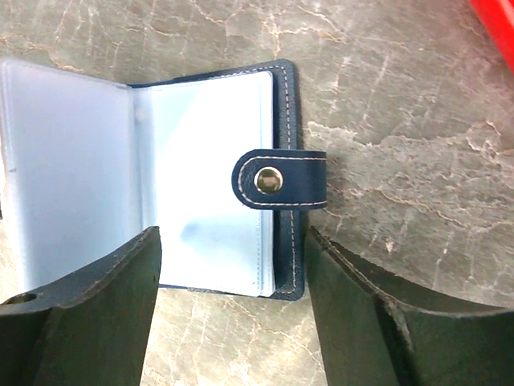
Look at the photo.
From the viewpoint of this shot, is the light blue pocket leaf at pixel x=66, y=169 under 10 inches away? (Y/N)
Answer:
Y
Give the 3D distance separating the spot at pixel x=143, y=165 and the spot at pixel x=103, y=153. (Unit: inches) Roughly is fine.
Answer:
1
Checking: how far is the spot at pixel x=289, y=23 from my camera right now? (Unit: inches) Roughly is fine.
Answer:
6
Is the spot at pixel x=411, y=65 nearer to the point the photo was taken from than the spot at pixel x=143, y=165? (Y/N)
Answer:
Y
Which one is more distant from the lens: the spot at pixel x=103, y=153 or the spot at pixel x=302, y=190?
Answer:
spot at pixel x=103, y=153
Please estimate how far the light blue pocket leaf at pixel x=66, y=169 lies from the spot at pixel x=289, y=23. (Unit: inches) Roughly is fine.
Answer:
4
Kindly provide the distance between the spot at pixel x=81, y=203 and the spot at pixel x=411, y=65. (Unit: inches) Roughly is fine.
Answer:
6
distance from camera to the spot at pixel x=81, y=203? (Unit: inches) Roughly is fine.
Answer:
5
